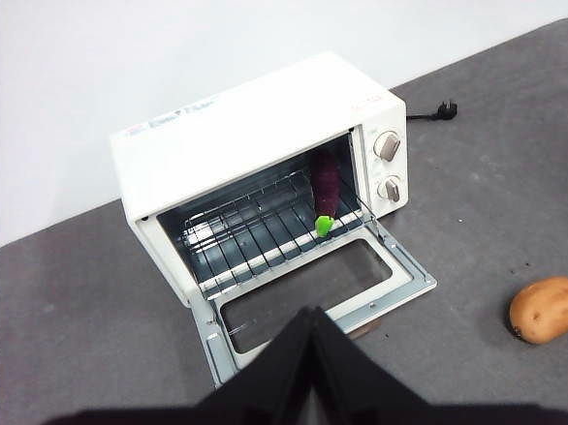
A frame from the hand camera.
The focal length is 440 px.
Along the gripper's forward direction, how far do the fingertips have left to the oven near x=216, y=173?
=> 39.7 cm
Determine whether the oven is positioned to the right of the gripper in the frame. True or false?
=> false
